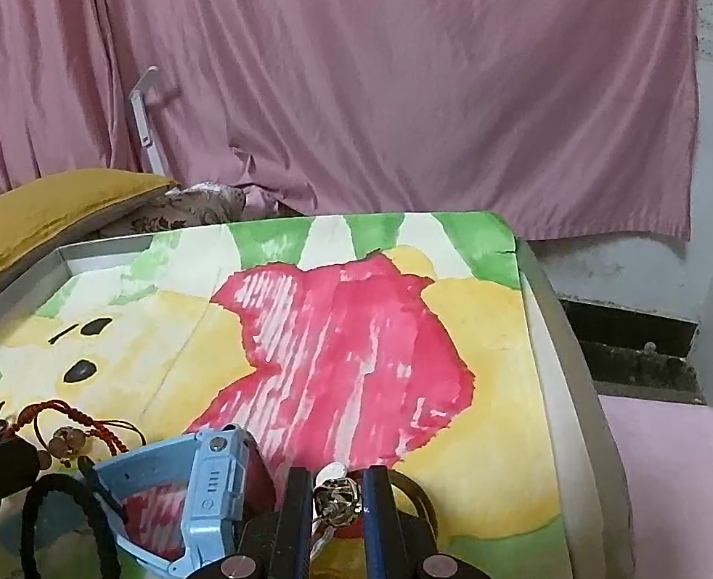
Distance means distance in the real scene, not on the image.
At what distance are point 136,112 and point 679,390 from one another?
6.250 feet

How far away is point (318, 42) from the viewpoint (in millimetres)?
1027

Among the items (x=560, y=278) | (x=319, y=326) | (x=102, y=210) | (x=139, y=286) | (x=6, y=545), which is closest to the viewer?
(x=6, y=545)

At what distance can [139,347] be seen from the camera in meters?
0.231

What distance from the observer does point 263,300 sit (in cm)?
25.9

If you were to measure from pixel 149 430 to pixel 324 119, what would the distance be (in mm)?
1109

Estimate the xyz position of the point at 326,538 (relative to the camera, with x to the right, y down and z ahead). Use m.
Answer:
(-0.008, 0.072, 0.116)

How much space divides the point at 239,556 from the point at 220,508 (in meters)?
0.033

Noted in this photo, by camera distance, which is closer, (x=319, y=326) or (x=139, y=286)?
(x=319, y=326)

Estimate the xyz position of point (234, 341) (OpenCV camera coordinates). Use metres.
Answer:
(-0.065, 0.027, 0.232)

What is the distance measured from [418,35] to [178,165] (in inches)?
31.64

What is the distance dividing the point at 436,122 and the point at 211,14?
0.679 metres

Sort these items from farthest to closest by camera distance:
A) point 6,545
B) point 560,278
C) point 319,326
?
point 560,278 > point 319,326 > point 6,545

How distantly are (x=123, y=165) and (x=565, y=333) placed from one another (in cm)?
144.4

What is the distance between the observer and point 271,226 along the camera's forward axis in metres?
0.282

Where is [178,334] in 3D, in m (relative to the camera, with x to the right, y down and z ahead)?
(-0.100, 0.024, 0.238)

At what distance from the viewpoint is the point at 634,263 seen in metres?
1.147

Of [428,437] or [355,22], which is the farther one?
[355,22]

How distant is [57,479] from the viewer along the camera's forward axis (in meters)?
0.112

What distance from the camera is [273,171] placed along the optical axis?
126.3 cm

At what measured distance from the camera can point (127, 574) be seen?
115 millimetres

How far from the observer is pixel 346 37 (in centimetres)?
100.1

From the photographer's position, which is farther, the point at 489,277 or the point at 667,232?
the point at 667,232
